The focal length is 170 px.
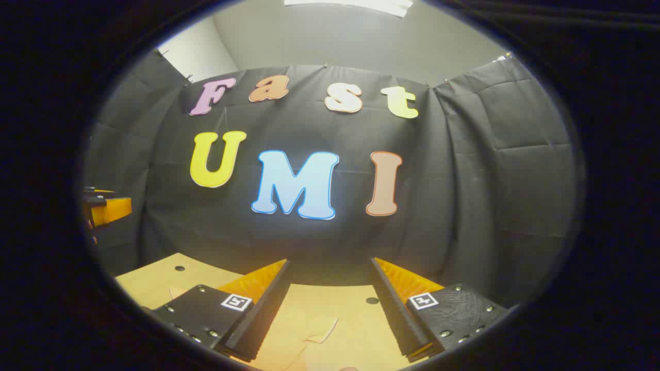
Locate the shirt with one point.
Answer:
(314, 330)

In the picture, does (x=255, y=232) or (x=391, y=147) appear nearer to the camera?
(x=255, y=232)

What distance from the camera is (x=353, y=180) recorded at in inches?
29.91

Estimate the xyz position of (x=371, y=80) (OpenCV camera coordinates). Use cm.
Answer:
(34.6, -105.6, 108.6)

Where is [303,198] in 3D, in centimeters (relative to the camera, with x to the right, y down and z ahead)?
(-12.1, 4.4, 71.9)

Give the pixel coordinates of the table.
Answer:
[154, 278]

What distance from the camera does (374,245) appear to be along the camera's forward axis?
0.709 meters

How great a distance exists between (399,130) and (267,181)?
82.1cm

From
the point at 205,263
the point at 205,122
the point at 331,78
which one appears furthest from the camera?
the point at 331,78

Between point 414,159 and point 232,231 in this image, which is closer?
point 232,231

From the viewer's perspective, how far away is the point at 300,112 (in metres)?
0.858

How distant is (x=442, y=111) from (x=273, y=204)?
1.478 m

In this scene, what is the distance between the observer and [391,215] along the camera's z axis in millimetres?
741

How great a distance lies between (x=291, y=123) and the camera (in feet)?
2.707

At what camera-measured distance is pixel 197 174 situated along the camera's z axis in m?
0.647

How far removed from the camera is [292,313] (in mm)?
421

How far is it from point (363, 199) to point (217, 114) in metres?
1.038

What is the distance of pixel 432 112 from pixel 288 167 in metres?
1.160

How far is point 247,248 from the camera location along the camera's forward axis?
25.53 inches
